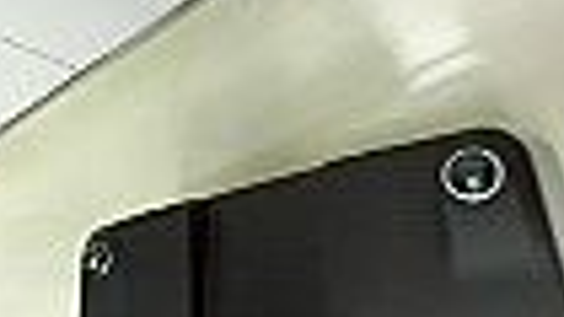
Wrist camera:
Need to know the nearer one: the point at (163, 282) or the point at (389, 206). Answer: The point at (389, 206).
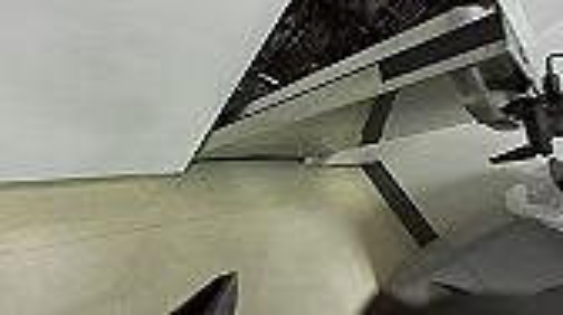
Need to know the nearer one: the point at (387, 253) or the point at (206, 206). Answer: The point at (206, 206).
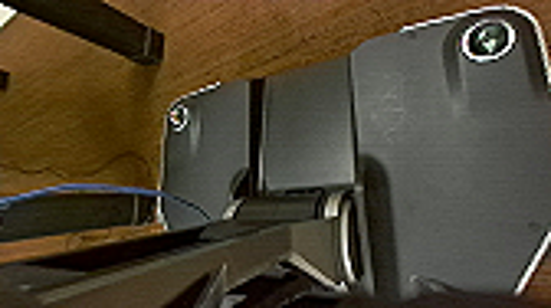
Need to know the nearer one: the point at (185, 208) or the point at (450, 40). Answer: The point at (450, 40).
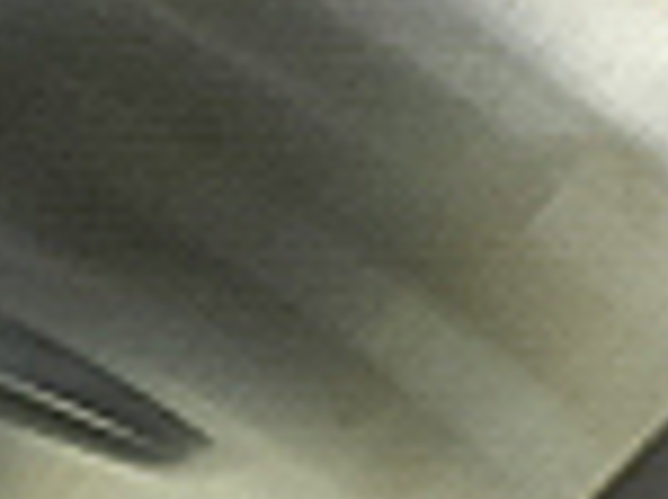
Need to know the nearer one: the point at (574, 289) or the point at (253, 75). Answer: The point at (253, 75).
